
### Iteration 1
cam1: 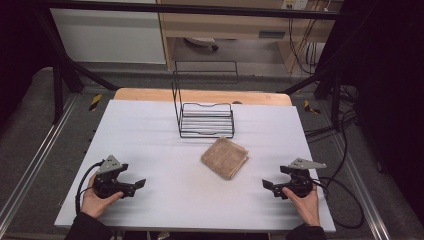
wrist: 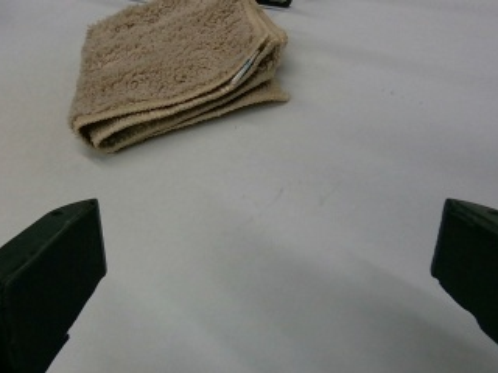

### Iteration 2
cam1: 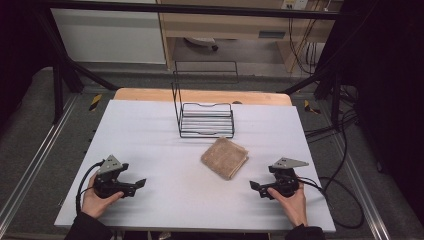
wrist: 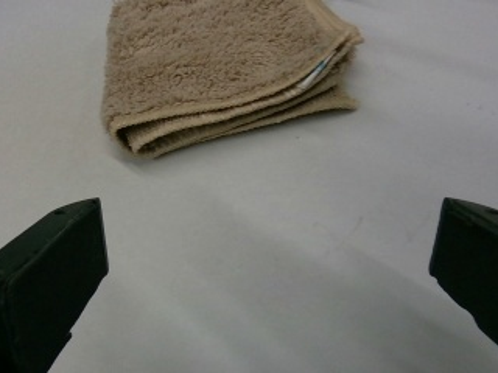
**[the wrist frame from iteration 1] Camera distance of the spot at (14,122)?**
~0.23m

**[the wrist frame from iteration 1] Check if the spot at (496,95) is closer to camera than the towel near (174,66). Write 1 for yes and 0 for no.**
1

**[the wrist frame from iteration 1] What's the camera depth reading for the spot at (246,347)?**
~0.12m

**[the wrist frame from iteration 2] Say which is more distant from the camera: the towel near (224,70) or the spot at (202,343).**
The towel near (224,70)

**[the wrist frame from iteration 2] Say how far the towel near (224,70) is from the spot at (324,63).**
~0.05m

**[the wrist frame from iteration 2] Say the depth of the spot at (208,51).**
~0.18m

